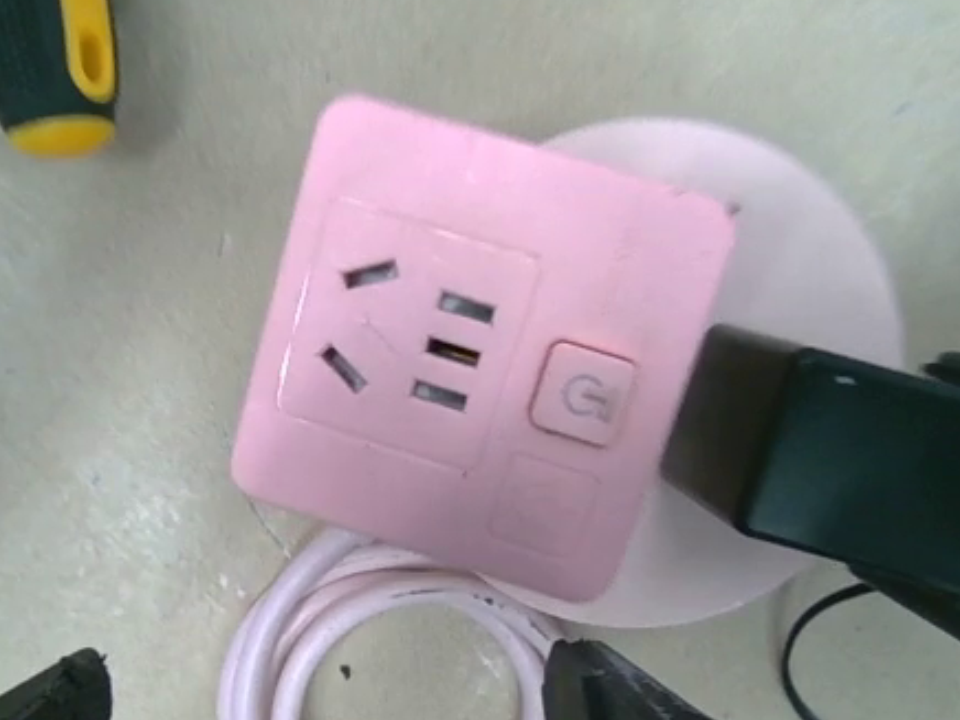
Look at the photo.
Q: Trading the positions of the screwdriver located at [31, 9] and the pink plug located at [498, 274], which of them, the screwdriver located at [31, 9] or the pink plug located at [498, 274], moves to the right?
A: the screwdriver
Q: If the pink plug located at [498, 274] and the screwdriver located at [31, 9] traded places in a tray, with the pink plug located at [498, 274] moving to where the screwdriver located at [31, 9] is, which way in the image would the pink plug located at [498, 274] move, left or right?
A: left
